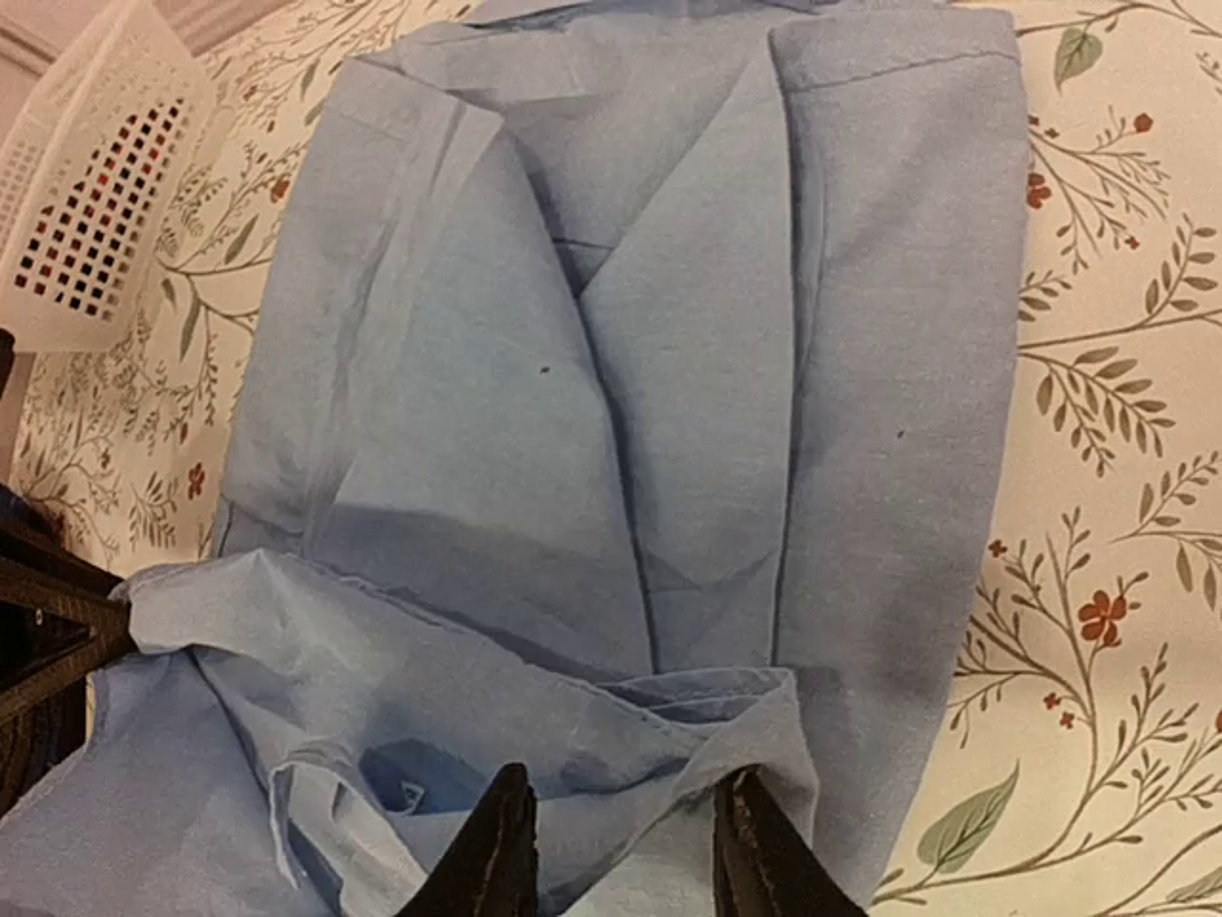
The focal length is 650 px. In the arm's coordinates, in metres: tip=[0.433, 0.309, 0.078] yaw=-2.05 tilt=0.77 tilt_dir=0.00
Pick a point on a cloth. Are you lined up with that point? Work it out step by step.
Cloth: pixel (631, 276)
Spot straight below the gripper: (706, 733)
Error right in the picture ≈ -0.016 m
Error up in the picture ≈ 0.112 m
Picture right, in the arm's axes = (cos(yaw), sin(yaw)) = (cos(-2.05), sin(-2.05)) = (-0.461, -0.887)
Picture up, in the arm's axes = (-sin(yaw), cos(yaw)) = (0.887, -0.461)
Move = error right × picture right + error up × picture up = -0.016 × (-0.461, -0.887) + 0.112 × (0.887, -0.461) = (0.107, -0.037) m
New position = tip + move = (0.433, 0.309) + (0.107, -0.037) = (0.540, 0.272) m
Distance to move = √(0.107² + (-0.037)²) = 0.113 m
Lined up (within 0.02 m)? 0.113 ≥ 0.02, so no
